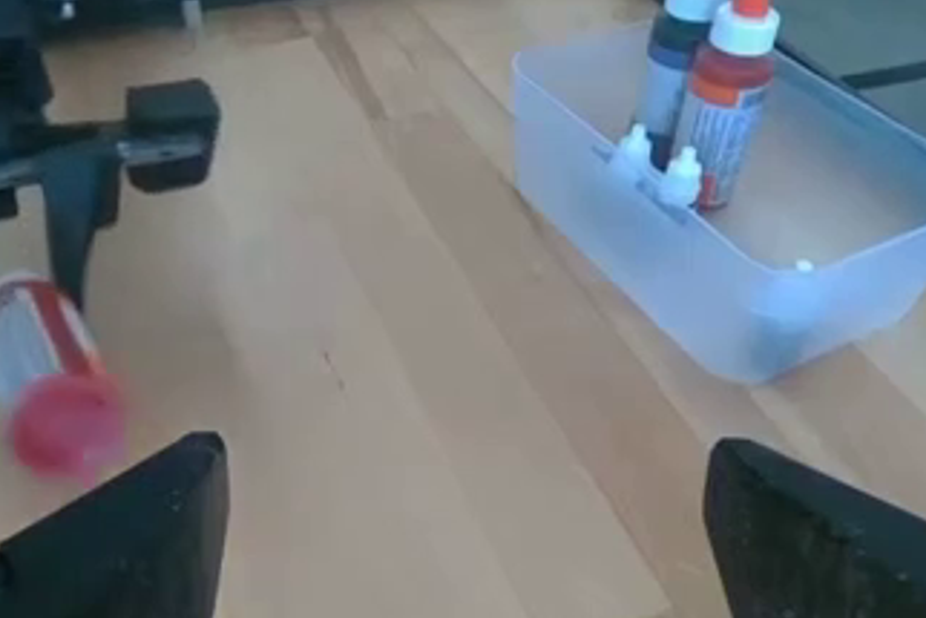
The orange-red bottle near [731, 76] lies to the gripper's right.
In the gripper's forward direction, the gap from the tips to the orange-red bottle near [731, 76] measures 345 mm.
